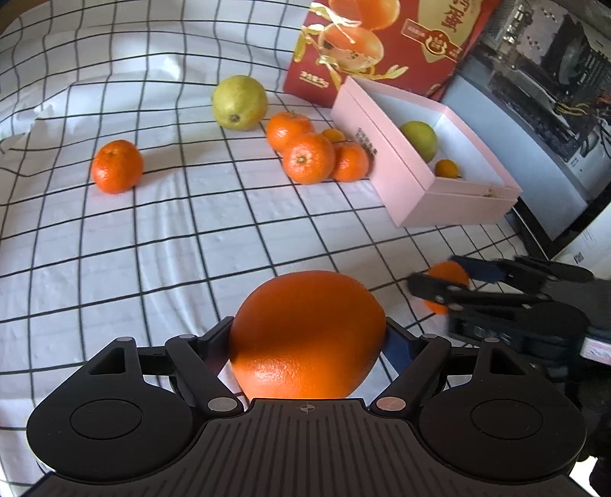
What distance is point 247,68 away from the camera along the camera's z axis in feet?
1.028

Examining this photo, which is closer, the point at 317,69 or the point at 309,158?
the point at 309,158

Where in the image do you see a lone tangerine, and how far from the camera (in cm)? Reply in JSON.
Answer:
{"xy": [117, 166], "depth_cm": 17.6}

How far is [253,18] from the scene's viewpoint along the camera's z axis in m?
0.291

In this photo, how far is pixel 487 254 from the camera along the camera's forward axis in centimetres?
28.8

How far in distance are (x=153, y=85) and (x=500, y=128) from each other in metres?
0.479

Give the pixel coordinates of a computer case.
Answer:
[554, 77]

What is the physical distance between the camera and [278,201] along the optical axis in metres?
0.239

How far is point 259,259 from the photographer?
0.663 ft

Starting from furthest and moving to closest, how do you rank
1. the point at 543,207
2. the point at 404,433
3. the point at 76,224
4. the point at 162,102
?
the point at 543,207, the point at 162,102, the point at 76,224, the point at 404,433

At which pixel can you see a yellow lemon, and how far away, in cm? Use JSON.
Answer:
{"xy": [240, 102], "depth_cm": 24.2}

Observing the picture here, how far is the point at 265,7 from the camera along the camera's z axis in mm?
281

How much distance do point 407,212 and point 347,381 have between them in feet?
0.591

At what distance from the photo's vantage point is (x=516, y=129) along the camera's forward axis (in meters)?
0.309

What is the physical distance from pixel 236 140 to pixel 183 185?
8.5 cm

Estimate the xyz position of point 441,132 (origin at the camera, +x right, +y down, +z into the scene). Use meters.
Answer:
(0.222, -0.195, 0.402)

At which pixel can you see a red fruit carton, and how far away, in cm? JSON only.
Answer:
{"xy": [382, 38], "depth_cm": 28.2}

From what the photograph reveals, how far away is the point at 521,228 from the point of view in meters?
0.334

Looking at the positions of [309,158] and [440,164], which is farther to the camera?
[440,164]

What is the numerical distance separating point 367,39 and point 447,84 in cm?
20.8

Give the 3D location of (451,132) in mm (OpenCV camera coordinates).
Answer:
(230, -187, 380)
